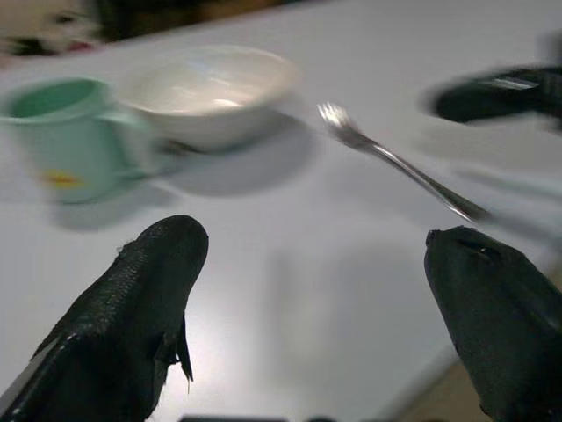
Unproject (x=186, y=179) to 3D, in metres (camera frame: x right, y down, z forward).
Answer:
(-0.087, -0.027, 0.318)

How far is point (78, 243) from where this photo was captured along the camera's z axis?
268 mm

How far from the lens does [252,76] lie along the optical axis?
14.54 inches

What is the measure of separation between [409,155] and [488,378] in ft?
0.917

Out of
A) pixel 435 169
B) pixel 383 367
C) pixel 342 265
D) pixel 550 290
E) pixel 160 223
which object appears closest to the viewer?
pixel 550 290

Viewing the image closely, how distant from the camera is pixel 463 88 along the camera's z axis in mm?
247

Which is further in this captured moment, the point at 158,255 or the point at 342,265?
the point at 342,265

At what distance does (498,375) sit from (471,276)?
0.020m

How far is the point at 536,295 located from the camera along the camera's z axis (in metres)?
0.065

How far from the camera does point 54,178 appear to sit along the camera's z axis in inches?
10.79

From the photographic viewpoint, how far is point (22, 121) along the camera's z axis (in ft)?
0.795

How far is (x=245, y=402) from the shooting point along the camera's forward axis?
7.27 inches

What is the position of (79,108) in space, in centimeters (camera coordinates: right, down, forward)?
(-15.0, -7.4, 25.9)

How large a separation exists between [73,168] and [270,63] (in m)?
0.206

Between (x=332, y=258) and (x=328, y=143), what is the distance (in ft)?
0.459

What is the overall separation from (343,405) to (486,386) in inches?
5.00

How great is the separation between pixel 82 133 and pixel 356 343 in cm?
24.3

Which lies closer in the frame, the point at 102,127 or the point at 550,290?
the point at 550,290

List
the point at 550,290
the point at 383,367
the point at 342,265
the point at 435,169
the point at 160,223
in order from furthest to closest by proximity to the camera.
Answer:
the point at 435,169 → the point at 342,265 → the point at 383,367 → the point at 160,223 → the point at 550,290

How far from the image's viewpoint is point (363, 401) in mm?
183

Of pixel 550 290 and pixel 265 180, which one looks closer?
pixel 550 290

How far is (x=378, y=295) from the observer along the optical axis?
0.741 feet

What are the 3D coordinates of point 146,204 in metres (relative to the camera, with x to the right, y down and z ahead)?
(-0.115, -0.005, 0.297)
